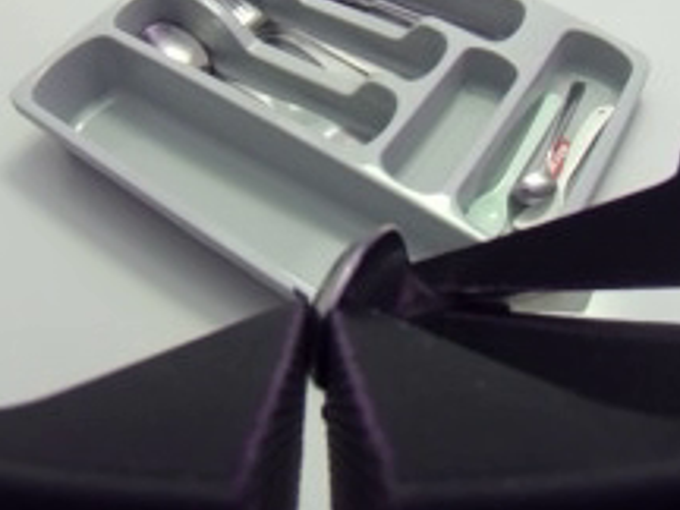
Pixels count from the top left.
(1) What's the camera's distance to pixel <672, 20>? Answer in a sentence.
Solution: Pixel <672, 20> has a depth from the camera of 0.52 m.
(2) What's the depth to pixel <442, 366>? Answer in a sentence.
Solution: The depth of pixel <442, 366> is 0.07 m.
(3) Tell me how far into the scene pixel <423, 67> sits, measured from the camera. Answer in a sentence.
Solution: Looking through the camera, pixel <423, 67> is about 0.49 m away.
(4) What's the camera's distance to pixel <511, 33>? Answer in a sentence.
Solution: Pixel <511, 33> is at a depth of 0.50 m.
